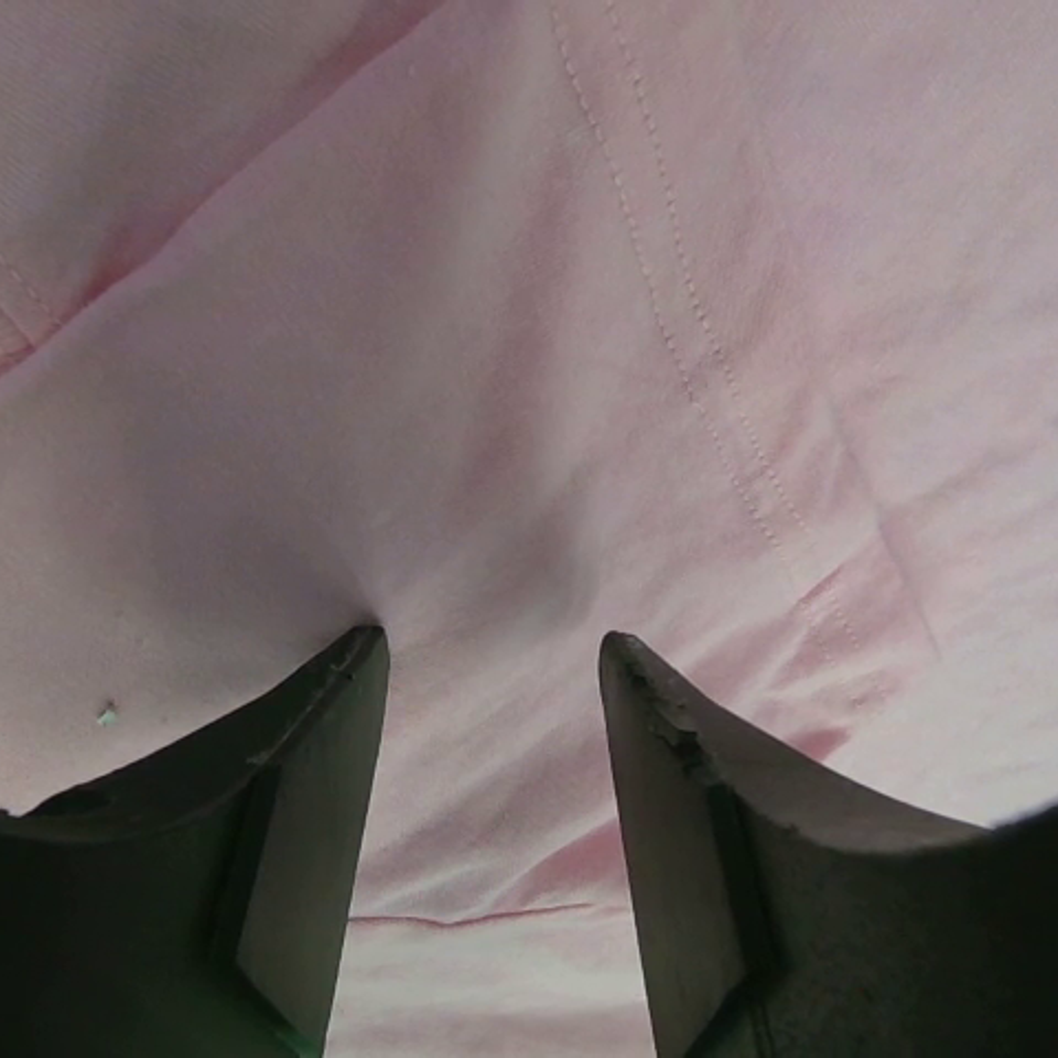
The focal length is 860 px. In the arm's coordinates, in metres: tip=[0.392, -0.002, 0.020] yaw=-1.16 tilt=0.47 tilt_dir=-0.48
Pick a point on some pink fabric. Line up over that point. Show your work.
Pink fabric: pixel (750, 331)
Where the gripper would land: (469, 620)
Offset right in the picture ≈ 0.050 m
Offset up in the picture ≈ 0.049 m
Picture right, in the arm's axes = (cos(yaw), sin(yaw)) = (cos(-1.16), sin(-1.16)) = (0.399, -0.917)
Picture up, in the arm's axes = (-sin(yaw), cos(yaw)) = (0.917, 0.399)
Move = offset right · picture right + offset up · picture up = 0.050 · (0.399, -0.917) + 0.049 · (0.917, 0.399) = (0.065, -0.026) m
Goal = tip + move = (0.392, -0.002) + (0.065, -0.026) = (0.457, -0.028) m
Distance to move = √(0.065² + (-0.026)²) = 0.070 m
Lined up to begin with (within 0.02 m)? 0.070 ≥ 0.02, so no
